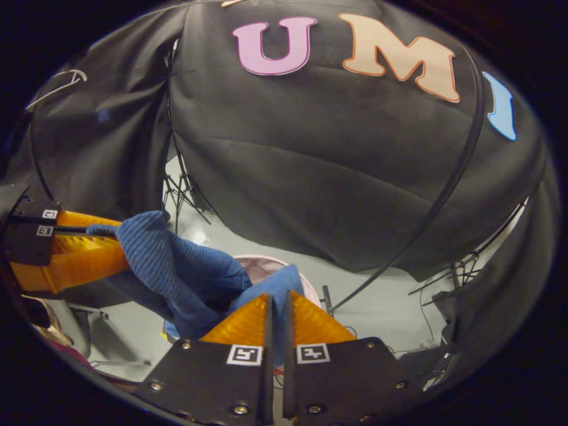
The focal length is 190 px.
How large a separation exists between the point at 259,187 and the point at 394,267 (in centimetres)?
81.8

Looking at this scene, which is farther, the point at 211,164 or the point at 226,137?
the point at 211,164

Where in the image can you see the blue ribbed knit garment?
[176,272]

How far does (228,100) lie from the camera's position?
50.4 cm

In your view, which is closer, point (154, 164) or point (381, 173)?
point (381, 173)

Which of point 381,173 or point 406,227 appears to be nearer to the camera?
point 381,173

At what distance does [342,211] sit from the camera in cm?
62.9

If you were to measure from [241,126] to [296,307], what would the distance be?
24.00 inches

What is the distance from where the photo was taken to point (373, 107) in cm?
39.3

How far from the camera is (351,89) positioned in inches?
15.09

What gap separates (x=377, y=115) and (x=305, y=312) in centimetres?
53.7

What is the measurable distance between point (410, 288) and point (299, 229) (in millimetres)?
792

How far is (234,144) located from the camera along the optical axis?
584 millimetres

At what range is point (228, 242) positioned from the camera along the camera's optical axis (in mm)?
938

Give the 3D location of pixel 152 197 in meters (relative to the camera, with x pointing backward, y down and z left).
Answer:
(-0.682, -0.080, 0.575)

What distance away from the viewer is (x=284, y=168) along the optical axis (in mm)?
591

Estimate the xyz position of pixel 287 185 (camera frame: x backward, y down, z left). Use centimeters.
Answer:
(-62.8, -10.5, -1.1)

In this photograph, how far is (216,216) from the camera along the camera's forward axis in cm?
102.1
